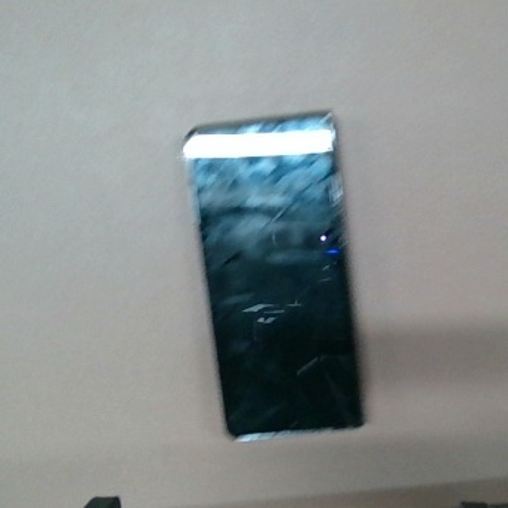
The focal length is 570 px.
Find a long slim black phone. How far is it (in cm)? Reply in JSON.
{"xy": [265, 176], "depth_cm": 28.0}
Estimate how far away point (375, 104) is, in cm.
28.3
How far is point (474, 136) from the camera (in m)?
0.285
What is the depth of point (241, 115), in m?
0.284
